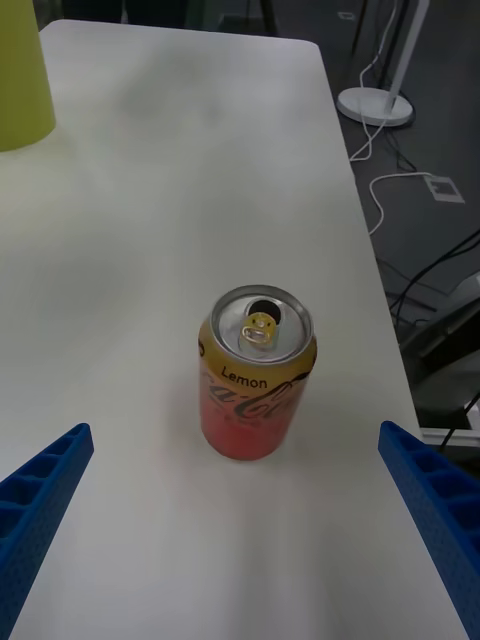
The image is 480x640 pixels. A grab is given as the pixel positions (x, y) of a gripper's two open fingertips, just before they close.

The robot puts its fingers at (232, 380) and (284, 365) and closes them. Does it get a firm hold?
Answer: No

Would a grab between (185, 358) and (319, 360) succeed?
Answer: Yes

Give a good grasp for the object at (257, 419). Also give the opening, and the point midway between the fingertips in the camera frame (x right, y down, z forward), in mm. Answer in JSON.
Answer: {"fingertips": [[180, 348], [328, 374]], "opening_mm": 87, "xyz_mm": [9, 22, 228]}

